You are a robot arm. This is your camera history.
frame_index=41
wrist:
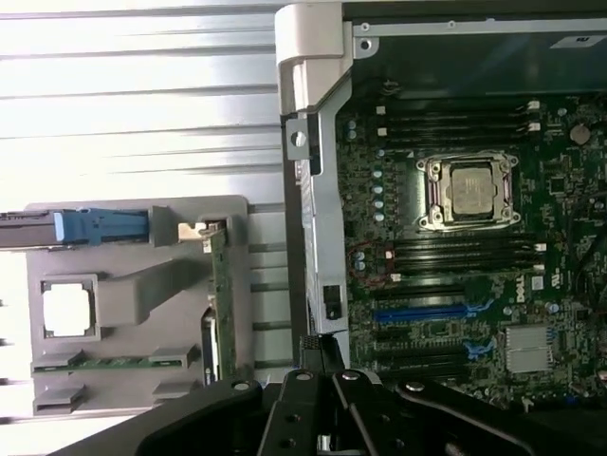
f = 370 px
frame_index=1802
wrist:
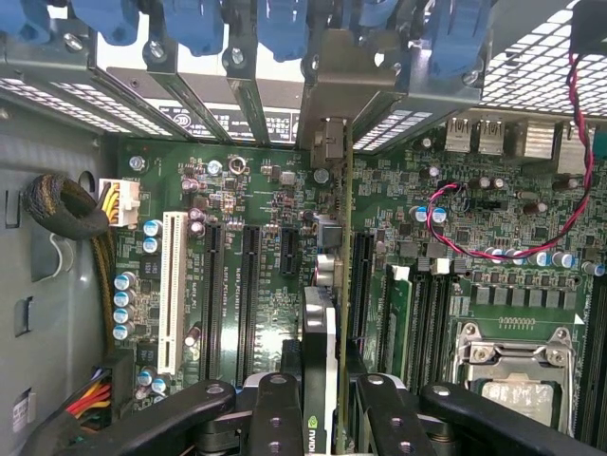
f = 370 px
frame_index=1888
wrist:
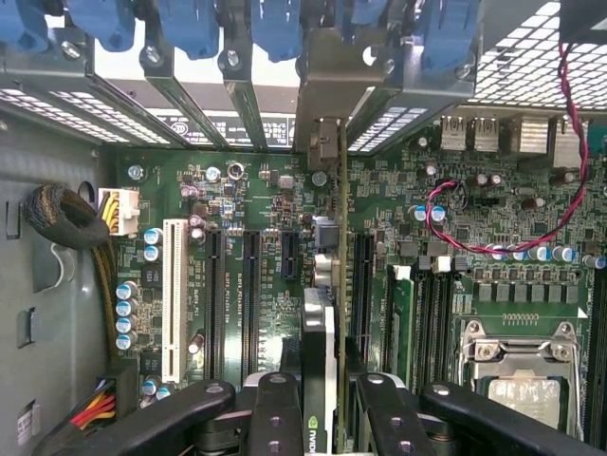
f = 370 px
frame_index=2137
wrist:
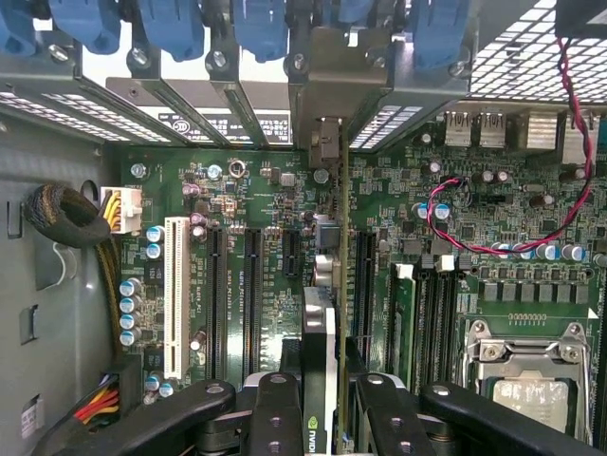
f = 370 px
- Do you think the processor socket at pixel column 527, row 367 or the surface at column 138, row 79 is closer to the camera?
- the surface at column 138, row 79
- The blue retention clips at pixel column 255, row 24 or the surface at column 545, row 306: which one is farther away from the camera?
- the surface at column 545, row 306
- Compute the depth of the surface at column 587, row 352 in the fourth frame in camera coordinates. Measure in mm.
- 213 mm
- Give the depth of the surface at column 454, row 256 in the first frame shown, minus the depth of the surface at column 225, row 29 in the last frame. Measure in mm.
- 272 mm
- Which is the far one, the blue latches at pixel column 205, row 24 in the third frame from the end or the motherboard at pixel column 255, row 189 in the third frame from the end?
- the motherboard
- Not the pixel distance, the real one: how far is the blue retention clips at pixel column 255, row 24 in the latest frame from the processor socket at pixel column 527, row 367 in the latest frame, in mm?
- 224 mm
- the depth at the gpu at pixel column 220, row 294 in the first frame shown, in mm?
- 306 mm
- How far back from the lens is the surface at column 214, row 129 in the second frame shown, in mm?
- 172 mm
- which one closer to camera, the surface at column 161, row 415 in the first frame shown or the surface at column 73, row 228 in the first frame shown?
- the surface at column 161, row 415 in the first frame shown
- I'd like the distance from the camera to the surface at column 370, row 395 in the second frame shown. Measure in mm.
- 98 mm
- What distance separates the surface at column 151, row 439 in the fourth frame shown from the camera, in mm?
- 81 mm
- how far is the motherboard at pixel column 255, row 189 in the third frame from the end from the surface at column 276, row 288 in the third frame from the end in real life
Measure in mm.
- 57 mm
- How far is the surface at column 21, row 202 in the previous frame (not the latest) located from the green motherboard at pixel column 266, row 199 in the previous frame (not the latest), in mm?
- 111 mm
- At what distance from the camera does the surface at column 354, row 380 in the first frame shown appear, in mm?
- 106 mm
